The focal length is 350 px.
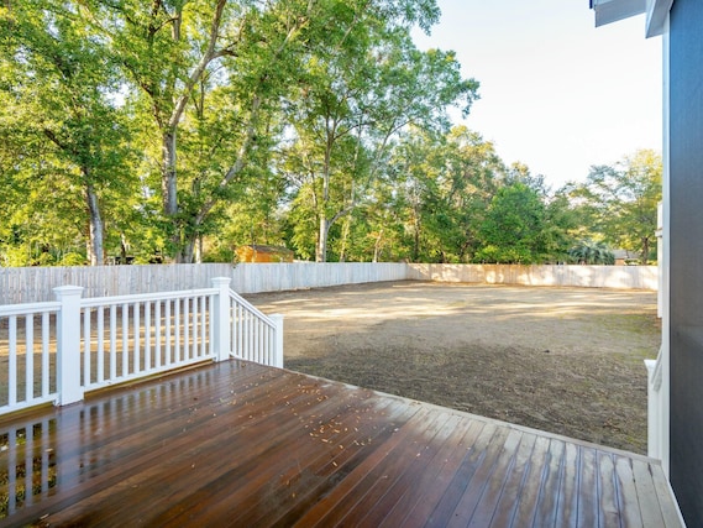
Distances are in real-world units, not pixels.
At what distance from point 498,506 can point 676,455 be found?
945 millimetres

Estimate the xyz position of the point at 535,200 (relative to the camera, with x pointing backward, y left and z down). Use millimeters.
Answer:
(-20764, -10933, -3759)

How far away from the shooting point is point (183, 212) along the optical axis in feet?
38.1

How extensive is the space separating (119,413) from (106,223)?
46.7ft

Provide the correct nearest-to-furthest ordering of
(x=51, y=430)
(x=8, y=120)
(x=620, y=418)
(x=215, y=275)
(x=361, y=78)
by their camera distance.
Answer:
(x=51, y=430) → (x=620, y=418) → (x=8, y=120) → (x=215, y=275) → (x=361, y=78)

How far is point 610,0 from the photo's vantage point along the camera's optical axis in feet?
8.04

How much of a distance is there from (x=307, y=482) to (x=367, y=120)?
1886 centimetres

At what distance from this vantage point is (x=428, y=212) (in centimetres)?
2332

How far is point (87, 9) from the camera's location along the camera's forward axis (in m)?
9.43

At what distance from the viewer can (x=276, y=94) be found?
12.4m

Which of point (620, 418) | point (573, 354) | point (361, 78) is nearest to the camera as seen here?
point (620, 418)

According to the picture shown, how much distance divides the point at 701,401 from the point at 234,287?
13.7 metres

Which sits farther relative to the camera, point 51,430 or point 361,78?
point 361,78

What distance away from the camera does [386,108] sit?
17706mm

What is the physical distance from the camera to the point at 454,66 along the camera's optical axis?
57.9ft

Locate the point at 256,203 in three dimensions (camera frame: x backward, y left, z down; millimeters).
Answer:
(-16332, 4499, -2870)

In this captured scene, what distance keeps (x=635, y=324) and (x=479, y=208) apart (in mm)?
15093

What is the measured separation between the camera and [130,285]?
10082mm

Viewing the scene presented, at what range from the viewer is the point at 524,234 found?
2091 cm

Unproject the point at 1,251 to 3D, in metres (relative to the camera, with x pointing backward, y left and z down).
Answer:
(-10.47, 10.69, -0.38)

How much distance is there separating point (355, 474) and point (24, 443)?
2.14 m

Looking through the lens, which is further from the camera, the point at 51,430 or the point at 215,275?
the point at 215,275
